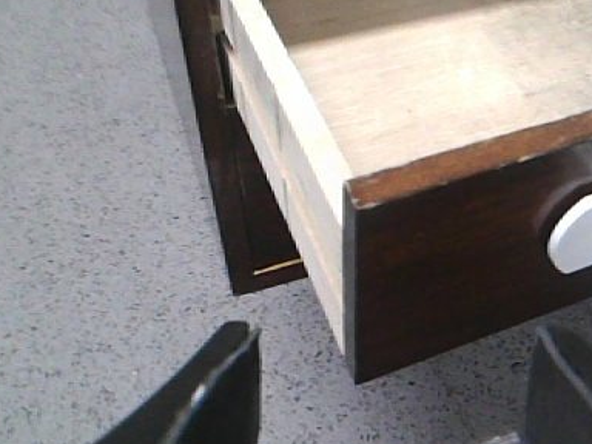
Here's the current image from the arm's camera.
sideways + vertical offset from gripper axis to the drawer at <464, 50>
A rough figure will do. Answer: 31 mm to the right, 2 mm up
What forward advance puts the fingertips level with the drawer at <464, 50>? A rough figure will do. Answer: around 227 mm
